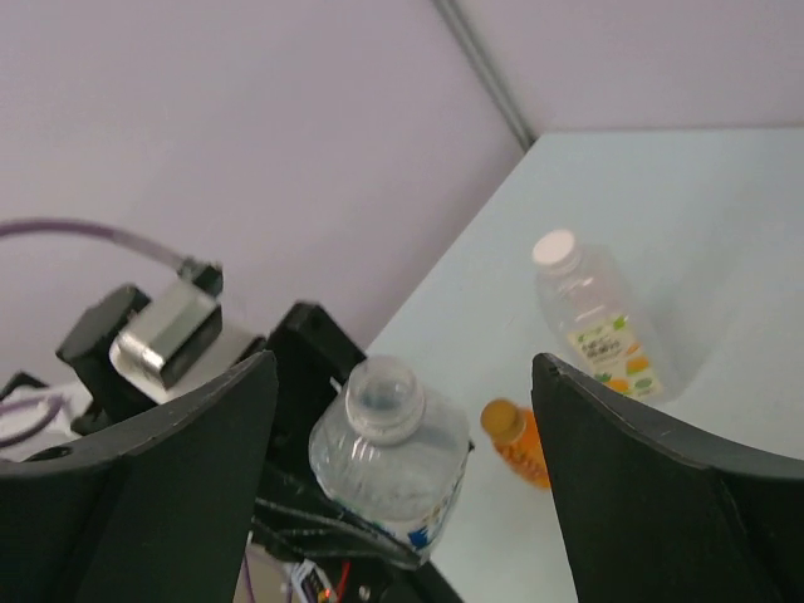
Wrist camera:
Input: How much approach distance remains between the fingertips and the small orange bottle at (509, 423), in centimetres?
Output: Roughly 12.7 centimetres.
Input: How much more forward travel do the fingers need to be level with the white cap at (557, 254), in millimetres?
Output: Roughly 209 millimetres.
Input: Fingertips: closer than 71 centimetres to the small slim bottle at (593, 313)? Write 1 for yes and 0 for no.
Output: 1
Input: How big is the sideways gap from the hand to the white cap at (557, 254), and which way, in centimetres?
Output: That's 12.6 centimetres right.
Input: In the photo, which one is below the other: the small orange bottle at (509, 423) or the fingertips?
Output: In the photo, the small orange bottle at (509, 423) is below the fingertips.
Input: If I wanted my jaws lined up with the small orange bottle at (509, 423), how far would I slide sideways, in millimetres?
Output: 99 millimetres right, approximately.
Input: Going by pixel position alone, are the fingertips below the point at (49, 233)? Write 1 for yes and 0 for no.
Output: 1.
